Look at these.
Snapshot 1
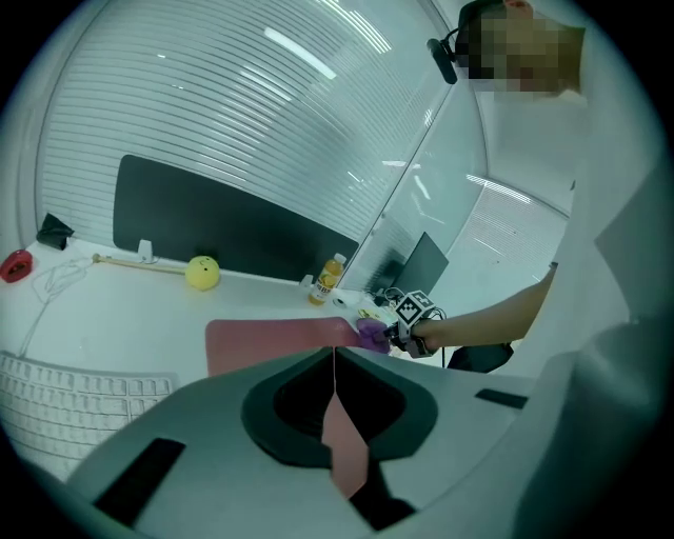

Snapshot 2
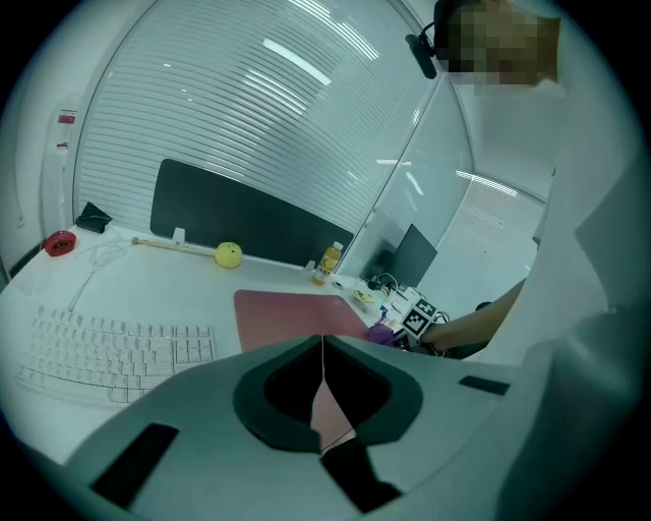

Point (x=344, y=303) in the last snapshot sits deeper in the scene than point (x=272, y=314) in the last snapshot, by 23.6 cm.
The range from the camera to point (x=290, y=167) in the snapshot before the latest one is 38.7 cm.
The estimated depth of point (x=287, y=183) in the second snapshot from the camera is 49.4 cm.
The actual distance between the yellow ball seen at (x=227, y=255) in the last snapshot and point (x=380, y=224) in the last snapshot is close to 77.4 cm.
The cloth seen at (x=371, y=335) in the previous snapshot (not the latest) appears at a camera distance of 46.8 cm.
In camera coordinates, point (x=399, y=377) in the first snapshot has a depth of 6.4 cm.
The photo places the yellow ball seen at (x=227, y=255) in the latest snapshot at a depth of 41.3 cm.
